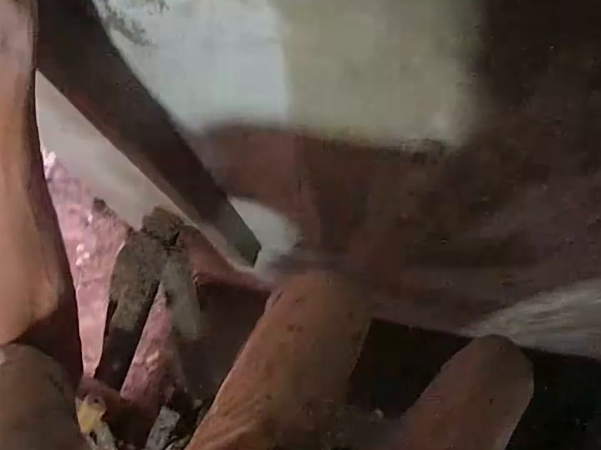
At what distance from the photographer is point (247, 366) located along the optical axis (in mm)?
635

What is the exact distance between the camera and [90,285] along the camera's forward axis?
2.357 meters

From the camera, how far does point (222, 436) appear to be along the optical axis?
1.881 feet

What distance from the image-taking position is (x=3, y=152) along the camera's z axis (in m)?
0.298

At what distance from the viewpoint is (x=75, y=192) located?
2330 millimetres

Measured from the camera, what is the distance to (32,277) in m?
0.324

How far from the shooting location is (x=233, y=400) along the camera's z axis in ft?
1.987
